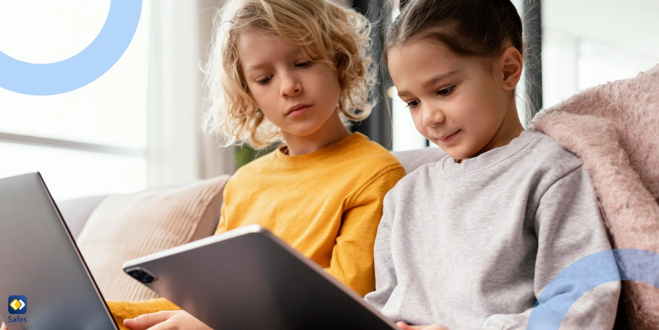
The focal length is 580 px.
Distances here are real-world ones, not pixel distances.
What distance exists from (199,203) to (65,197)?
1.62 m

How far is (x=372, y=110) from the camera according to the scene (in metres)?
3.83

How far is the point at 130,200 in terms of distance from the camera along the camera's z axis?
5.42ft

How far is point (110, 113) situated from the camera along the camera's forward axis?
10.1ft

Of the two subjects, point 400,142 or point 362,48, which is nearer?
point 362,48

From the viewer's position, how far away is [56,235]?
2.36 feet

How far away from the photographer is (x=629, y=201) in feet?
2.41

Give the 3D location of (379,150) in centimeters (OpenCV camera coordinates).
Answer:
(11, -3, 124)

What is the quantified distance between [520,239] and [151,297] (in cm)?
95

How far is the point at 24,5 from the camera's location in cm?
268

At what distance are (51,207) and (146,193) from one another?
39.0 inches

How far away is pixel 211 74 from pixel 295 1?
43cm

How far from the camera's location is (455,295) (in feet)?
2.74

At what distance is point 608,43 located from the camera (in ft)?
9.92

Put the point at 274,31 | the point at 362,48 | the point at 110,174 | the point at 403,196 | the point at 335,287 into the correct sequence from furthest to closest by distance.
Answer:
1. the point at 110,174
2. the point at 362,48
3. the point at 274,31
4. the point at 403,196
5. the point at 335,287

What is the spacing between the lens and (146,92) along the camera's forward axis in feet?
10.9

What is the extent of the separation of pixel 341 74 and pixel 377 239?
49 cm

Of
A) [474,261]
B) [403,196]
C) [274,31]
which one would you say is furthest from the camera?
[274,31]

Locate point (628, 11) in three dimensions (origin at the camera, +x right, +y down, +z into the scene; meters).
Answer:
(1.53, -0.79, 2.96)

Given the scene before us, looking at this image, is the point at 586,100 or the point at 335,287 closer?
the point at 335,287

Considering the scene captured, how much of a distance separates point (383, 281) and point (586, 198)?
0.36 metres

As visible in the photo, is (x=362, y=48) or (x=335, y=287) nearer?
(x=335, y=287)

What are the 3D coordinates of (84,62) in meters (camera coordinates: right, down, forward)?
(-1.22, -0.51, 2.90)
